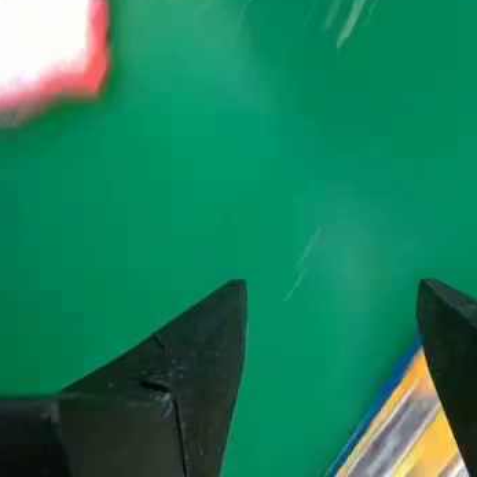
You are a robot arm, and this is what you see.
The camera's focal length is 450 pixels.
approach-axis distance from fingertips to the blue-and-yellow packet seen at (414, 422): 5.4 centimeters
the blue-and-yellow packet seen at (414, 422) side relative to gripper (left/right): right
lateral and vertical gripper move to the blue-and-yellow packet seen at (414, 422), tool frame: right 3.8 centimeters and down 8.8 centimeters
